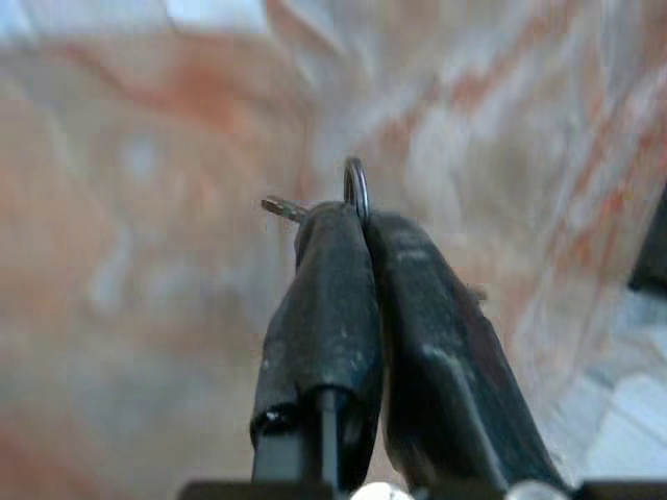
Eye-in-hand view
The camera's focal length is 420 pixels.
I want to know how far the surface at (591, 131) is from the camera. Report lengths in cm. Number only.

33.6

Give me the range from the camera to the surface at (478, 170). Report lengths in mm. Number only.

251

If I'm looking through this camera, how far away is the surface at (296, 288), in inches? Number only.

2.5

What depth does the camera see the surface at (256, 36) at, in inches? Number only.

5.5

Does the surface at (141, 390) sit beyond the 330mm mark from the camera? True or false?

false

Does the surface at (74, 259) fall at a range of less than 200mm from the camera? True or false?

true

